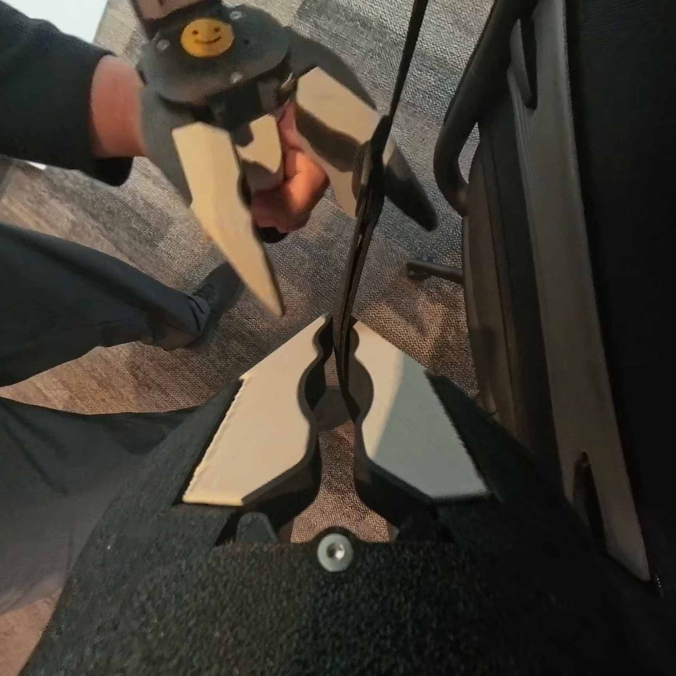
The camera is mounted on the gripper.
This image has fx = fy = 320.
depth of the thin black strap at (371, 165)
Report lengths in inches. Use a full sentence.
The thin black strap at (371, 165) sits 5.5 in from the camera.
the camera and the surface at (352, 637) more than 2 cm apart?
Yep.
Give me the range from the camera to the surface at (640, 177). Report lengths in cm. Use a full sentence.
Along the camera's viewing axis, the surface at (640, 177) is 16.8 cm out.
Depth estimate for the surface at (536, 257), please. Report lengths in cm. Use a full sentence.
The surface at (536, 257) is at a depth of 27.9 cm.
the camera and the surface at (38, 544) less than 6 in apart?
Nope.
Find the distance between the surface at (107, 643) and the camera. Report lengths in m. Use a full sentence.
The z-distance from the camera to the surface at (107, 643) is 0.040 m.
